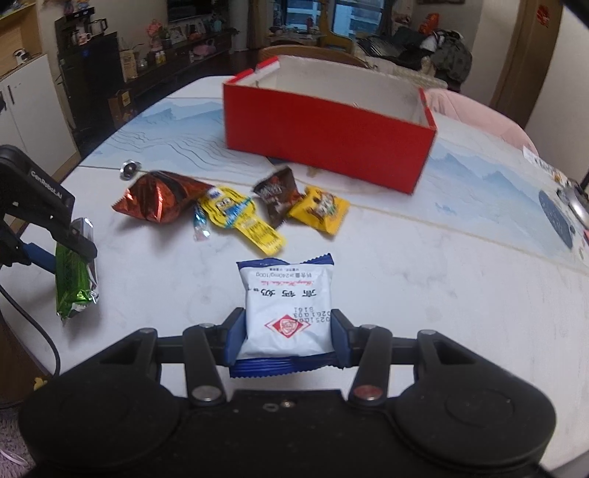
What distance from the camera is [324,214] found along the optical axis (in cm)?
28.8

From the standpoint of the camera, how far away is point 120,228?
0.937ft

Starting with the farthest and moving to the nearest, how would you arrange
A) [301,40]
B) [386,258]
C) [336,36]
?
1. [336,36]
2. [301,40]
3. [386,258]

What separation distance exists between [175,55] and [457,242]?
3462 mm

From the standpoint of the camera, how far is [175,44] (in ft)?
8.247

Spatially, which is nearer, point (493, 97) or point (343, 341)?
point (343, 341)

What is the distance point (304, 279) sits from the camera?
0.508 ft

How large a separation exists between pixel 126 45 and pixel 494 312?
133.85 inches

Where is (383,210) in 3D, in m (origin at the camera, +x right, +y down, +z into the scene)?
(0.118, -0.051, 0.329)

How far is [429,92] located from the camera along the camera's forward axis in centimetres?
72.6

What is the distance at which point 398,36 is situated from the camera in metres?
2.802

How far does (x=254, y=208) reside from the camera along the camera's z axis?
0.299 metres

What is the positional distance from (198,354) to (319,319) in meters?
0.078

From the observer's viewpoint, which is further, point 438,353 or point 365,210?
point 365,210

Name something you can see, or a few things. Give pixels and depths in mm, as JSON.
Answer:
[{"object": "open red box", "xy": [328, 128], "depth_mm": 315}, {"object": "small blue candy wrapper", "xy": [200, 223], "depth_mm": 292}, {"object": "yellow candy bag", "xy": [321, 209], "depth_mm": 290}, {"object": "copper foil bag", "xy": [161, 196], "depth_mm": 249}, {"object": "yellow Minion packet", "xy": [239, 217], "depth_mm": 290}]

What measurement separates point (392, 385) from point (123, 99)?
8.613 feet

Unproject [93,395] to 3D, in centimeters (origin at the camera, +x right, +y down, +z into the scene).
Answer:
(-4.6, 3.4, 4.5)

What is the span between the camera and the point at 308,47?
88.6 centimetres
